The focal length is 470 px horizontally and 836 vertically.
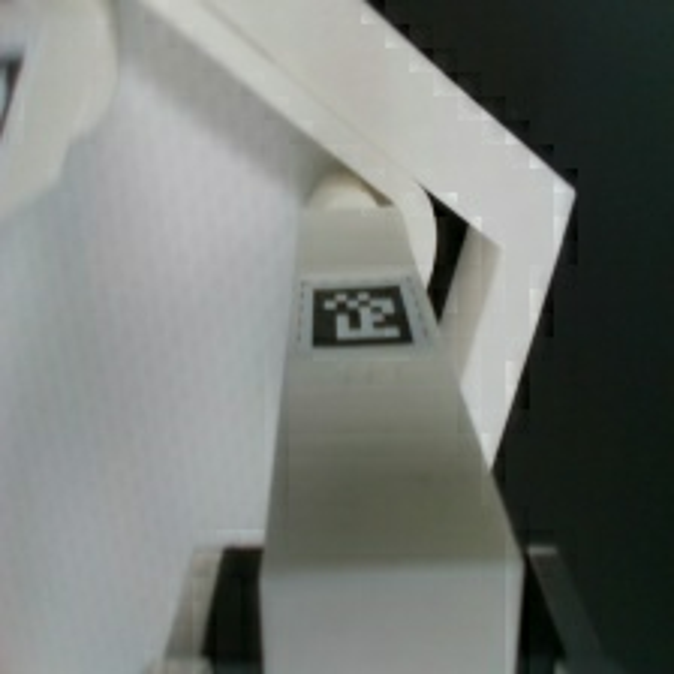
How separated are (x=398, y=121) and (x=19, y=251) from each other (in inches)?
5.43

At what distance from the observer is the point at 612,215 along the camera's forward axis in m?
0.198

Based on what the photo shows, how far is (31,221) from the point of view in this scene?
0.171 metres

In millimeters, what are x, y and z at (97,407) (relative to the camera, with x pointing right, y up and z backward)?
(-95, -17, -186)

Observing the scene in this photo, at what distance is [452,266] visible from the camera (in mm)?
192

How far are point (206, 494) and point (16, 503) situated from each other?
0.073 meters

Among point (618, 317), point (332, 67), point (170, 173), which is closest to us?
point (332, 67)

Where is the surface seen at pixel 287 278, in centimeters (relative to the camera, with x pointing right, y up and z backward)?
(-2.1, 1.2, -18.5)

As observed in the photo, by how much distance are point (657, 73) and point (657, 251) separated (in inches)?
1.65

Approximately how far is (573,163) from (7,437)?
0.756 feet

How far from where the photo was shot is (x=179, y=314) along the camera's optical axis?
0.183 meters

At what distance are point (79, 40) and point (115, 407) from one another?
8.9 cm

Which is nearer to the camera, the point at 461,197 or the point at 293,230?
the point at 461,197

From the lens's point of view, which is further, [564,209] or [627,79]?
[627,79]

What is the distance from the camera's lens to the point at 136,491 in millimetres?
194

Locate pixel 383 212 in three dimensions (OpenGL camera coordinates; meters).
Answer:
(0.014, 0.023, -0.164)

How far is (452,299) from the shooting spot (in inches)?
7.41

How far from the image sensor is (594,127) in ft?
0.626

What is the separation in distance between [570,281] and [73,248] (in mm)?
196

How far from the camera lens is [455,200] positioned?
158 mm

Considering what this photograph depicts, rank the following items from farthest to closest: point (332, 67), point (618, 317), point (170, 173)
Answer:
point (618, 317), point (170, 173), point (332, 67)

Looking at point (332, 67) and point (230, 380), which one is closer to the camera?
point (332, 67)

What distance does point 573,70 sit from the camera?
18.6cm
